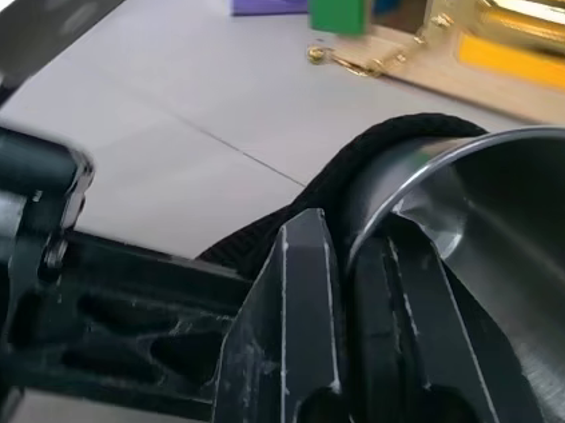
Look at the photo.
What is the depth value of the spot at (56, 368)?
99 mm.

Which is the closer of the two, the spot at (331, 10) or the metal cup at (541, 251)?
The metal cup at (541, 251).

Where along the depth axis is the spot at (115, 319), counting from the camera?
98 mm.

Would the spot at (480, 208) be farther from the viewpoint than the spot at (167, 307)?
Yes.

Which is further into the scene, the spot at (180, 371) or the spot at (474, 330)?
The spot at (180, 371).

